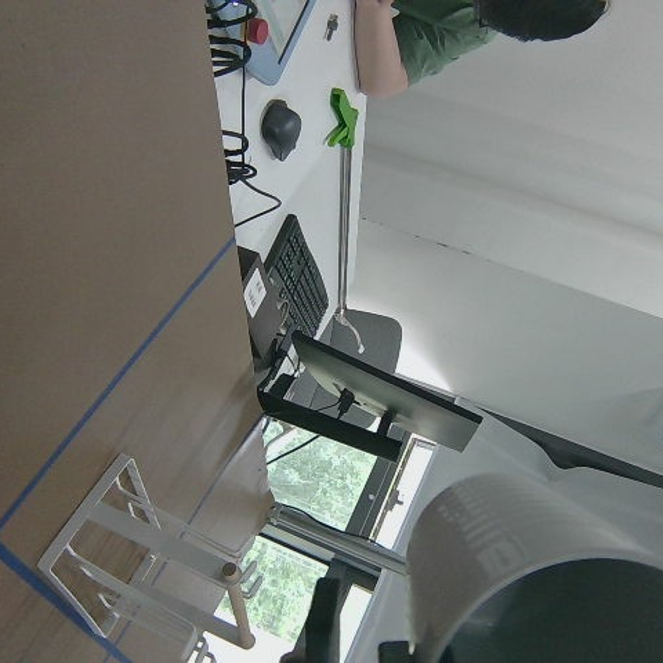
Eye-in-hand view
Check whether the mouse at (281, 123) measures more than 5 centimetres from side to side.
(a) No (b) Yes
b
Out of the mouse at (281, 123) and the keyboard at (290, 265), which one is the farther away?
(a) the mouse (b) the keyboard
b
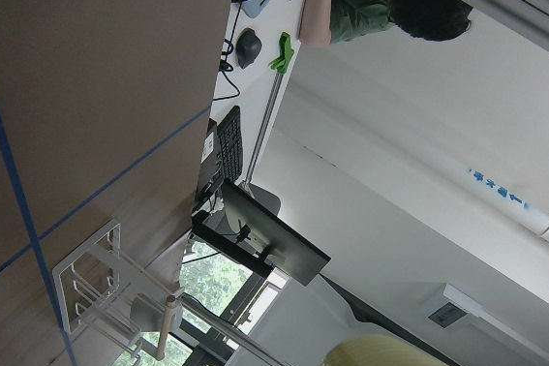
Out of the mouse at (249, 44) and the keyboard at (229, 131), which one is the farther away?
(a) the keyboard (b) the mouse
a
